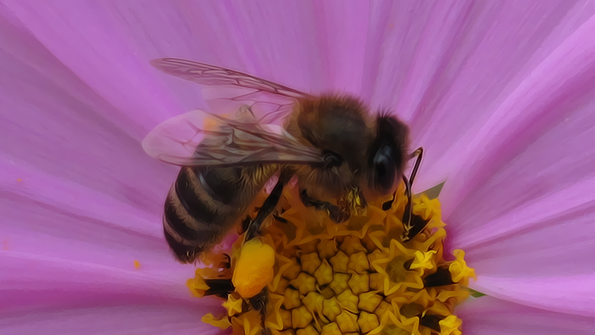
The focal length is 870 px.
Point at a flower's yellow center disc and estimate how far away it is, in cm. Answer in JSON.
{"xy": [337, 311], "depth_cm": 4.5}
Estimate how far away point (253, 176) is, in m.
0.04
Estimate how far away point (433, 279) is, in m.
0.04
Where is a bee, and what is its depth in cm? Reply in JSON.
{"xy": [270, 150], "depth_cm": 3.8}
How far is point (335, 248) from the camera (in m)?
0.04
